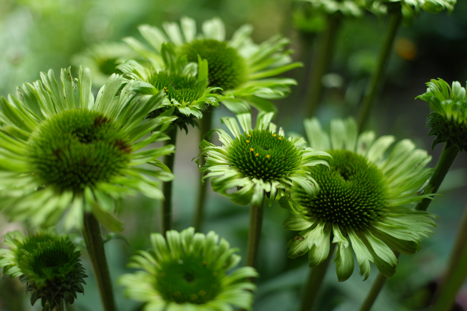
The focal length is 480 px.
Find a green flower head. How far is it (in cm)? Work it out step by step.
Position in the image: (227, 60)
Edges: (138, 27), (295, 83)
Span in pixels = √((295 - 138)² + (83 - 27)²) = 167 px
Real span ≈ 9.1 cm
Depth = focal length · real span / span in pixels = 480 · 9.1 / 167 = 26.2 cm
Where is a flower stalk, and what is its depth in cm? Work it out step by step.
Position in the image: (379, 67)
Edges: (359, 131), (398, 2)
Span in pixels = √((398 - 359)² + (131 - 2)²) = 135 px
Real span ≈ 7.7 cm
Depth = focal length · real span / span in pixels = 480 · 7.7 / 135 = 27.4 cm
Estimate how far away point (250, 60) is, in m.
0.278
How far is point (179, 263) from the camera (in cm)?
18.5
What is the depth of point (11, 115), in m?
0.200
